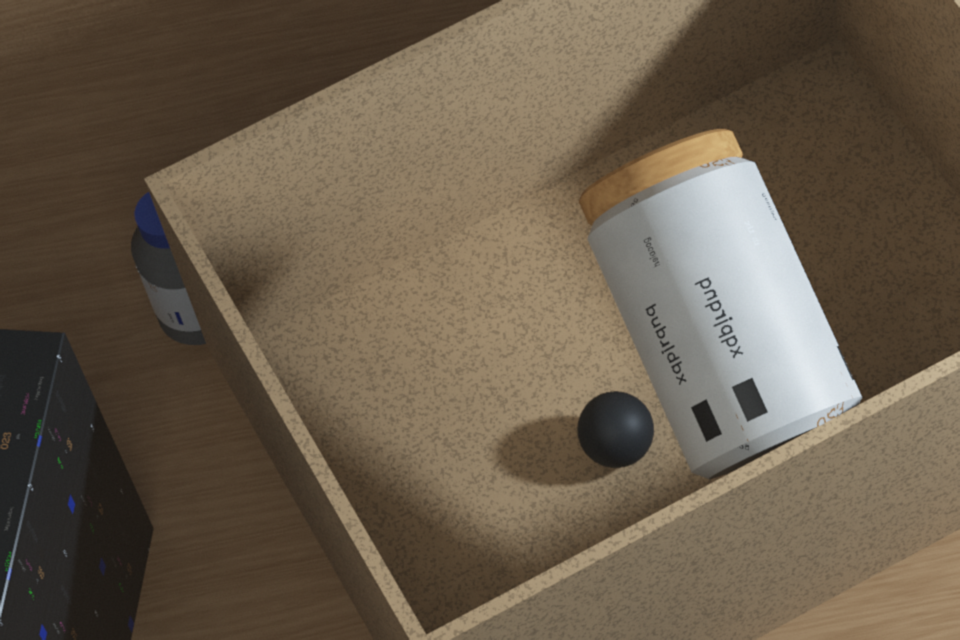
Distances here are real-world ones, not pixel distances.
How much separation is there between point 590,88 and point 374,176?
0.129 meters

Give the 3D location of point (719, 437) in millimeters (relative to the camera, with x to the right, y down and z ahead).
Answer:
(110, 54, 1410)

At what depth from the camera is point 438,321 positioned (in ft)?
5.434

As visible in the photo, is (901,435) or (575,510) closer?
(901,435)

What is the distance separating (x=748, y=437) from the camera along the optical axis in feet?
4.601

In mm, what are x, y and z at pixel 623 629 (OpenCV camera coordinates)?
(68, 147, 1457)

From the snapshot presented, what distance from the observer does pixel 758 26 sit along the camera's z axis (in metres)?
1.672

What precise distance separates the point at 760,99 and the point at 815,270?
0.380 ft

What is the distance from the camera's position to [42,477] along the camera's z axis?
141.7cm

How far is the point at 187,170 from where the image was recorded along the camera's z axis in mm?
1521

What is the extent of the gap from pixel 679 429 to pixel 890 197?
0.291 metres

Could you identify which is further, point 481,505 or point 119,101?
point 119,101

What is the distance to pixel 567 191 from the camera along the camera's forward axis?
168.9 centimetres

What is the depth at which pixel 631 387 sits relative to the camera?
1.622 metres

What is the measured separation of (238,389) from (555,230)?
20.1 cm

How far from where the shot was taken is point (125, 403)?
1.656 metres

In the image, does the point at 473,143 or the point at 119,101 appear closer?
the point at 473,143
